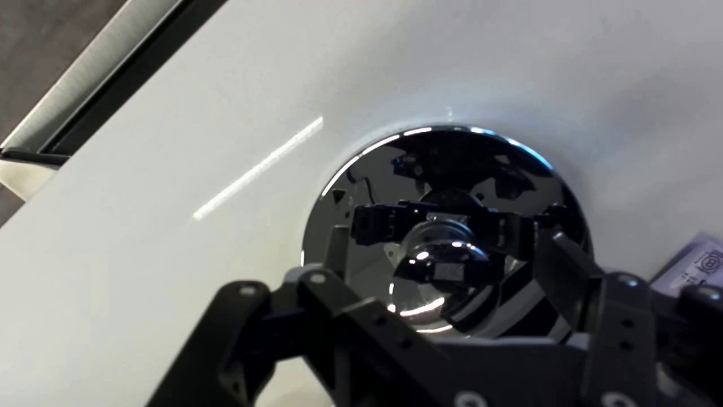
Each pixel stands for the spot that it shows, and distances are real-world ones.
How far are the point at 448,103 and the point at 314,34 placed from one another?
2.53 inches

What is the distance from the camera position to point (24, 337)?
0.884 feet

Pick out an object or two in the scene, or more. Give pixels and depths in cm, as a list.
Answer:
- domed knob (441, 254): 18.4 cm
- silver lid (367, 170): 19.4 cm

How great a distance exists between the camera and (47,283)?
0.809ft

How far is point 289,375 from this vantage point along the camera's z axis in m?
0.269

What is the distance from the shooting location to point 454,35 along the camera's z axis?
0.171 metres

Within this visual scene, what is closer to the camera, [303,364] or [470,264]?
[470,264]

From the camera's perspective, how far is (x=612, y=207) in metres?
0.201

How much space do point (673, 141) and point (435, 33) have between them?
4.61 inches

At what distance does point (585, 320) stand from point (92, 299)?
26.3cm

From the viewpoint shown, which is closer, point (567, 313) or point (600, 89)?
point (567, 313)

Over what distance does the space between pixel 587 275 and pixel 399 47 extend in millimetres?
113

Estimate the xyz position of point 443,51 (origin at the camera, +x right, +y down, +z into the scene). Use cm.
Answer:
(3.3, -6.4, 17.3)

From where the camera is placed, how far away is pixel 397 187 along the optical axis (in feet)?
0.637

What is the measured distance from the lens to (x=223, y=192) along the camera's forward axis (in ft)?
0.691

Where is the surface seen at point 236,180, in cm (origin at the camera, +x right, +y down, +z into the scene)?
(-6.4, -1.2, 20.7)

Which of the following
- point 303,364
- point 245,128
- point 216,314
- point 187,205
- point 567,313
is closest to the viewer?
point 216,314

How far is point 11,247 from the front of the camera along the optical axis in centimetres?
23.5
